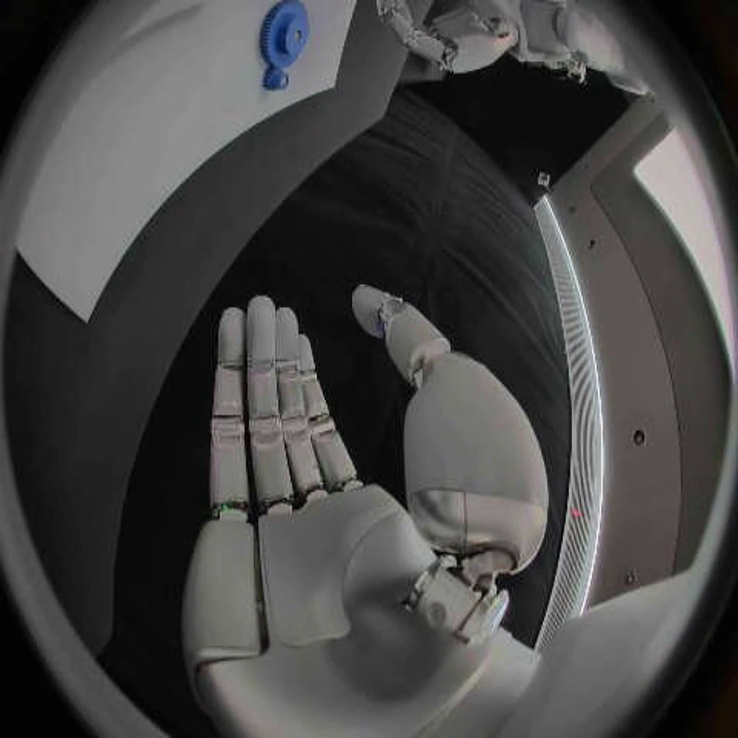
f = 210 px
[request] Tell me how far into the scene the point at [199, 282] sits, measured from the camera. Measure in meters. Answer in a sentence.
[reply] The z-distance from the camera to the point at [199, 282] is 0.190 meters.
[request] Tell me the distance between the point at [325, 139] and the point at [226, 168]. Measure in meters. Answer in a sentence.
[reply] distance from the point at [325, 139] to the point at [226, 168] is roughly 0.247 meters
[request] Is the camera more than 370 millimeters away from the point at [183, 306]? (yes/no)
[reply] no
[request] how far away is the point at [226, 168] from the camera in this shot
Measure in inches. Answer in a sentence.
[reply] Along the camera's viewing axis, the point at [226, 168] is 5.6 inches out.
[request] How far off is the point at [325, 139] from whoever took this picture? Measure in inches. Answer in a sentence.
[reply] The point at [325, 139] appears at a camera distance of 11.6 inches.
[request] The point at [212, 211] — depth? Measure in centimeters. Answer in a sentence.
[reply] The distance between the lens and the point at [212, 211] is 15.9 centimeters.
